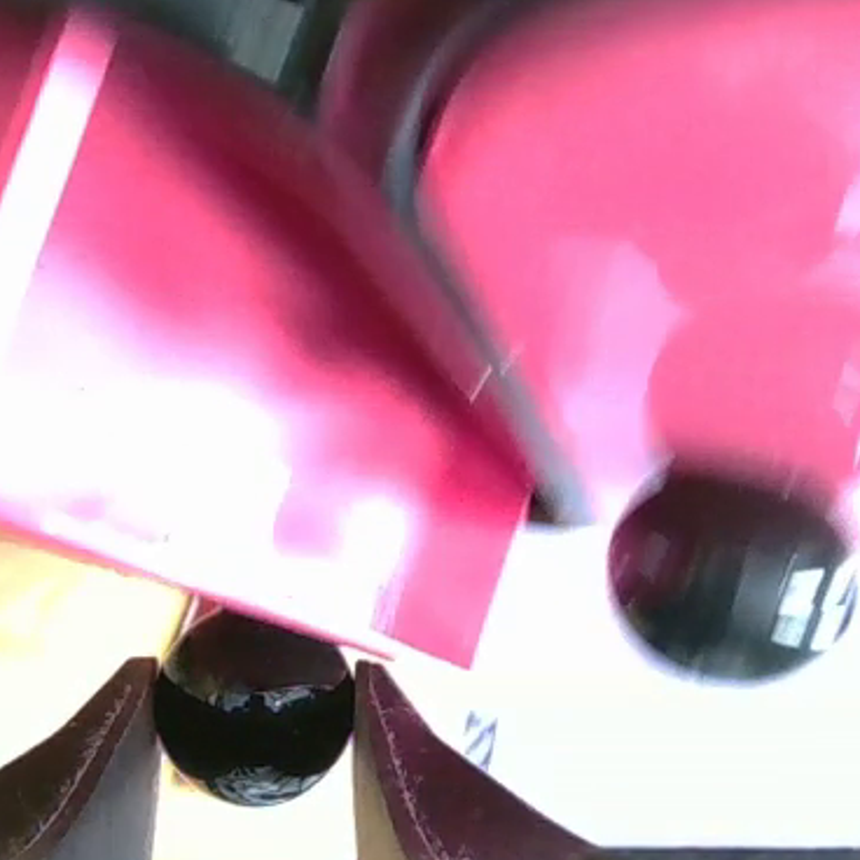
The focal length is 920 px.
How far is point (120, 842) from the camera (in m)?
0.08
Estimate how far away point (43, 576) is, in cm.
22.8
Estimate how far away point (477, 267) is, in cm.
8.0
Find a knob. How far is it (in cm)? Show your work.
Pixel: (730, 571)
Endpoints: (710, 675), (753, 482)
Size in the image = √((753 − 710)² + (675 − 482)²) = 198 px
Real size ≈ 2.5 cm
Distance from the camera = focal length × real size / size in the image = 920 × 2.5 / 198 = 11.6 cm
